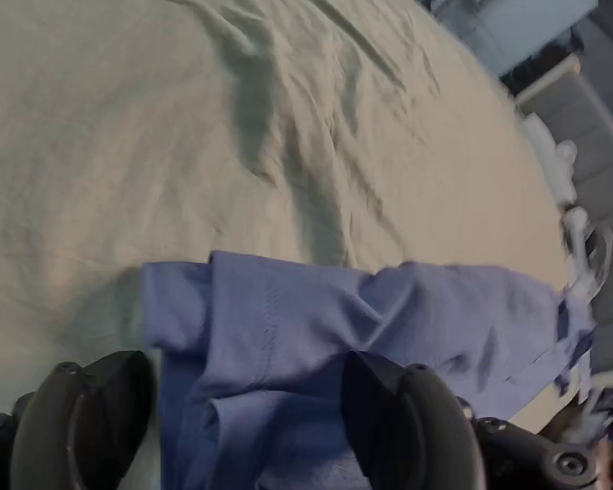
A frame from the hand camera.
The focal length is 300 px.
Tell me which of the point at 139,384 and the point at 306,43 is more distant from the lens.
the point at 306,43
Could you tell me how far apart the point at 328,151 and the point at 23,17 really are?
around 21.7 cm
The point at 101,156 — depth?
around 10.2 cm
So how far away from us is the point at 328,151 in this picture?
around 17.7 cm
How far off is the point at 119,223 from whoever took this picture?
around 10.0 cm
